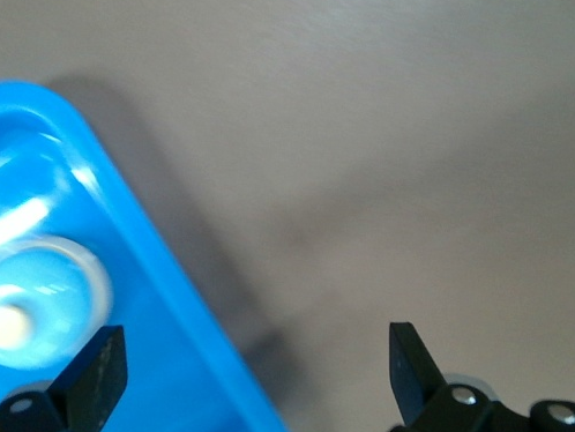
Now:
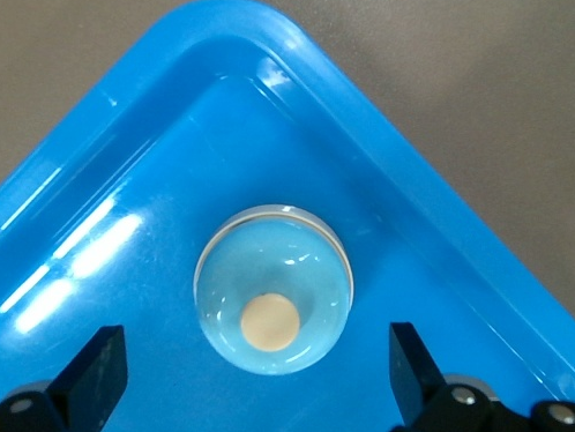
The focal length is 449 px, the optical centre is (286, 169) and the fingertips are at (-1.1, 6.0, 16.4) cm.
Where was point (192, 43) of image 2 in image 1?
[1, 110]
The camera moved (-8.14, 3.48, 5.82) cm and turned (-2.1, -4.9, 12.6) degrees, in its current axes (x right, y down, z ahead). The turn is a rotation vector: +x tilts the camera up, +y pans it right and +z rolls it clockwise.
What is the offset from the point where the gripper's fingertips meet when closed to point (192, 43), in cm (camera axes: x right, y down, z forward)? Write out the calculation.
Match in image 1: (1, 110)
Lens distortion: small
Corrected for the turn = (1, 110) rotated by (2.1, 4.9, -12.6) degrees = (44, 153)
Shift in x = 44 − 192 = -148 px
Pixels from centre = 44 − 286 = -242 px
Depth = (focal length × move right − pixels from centre × move ahead) ÷ shift = (449 × (-8.14) − (-242) × 5.82) ÷ (-148) = (-3654.86 − (-1408.44)) ÷ (-148) = -2246.42 ÷ (-148) = 15.2 cm
Right of the camera = (x − centre x) × depth ÷ focal length = (192 − 286) × 15.2 ÷ 449 = -3.2 cm
Down from the camera = (y − centre y) × depth ÷ focal length = (43 − 169) × 15.2 ÷ 449 = -4.3 cm
Offset = (right, down, depth) − fingertips = (-3.2, -4.3, 15.2) − (-1.1, 6.0, 16.4) = (-2.1, -10.3, -1.2) cm
Would closing now pinch that exact spot? no
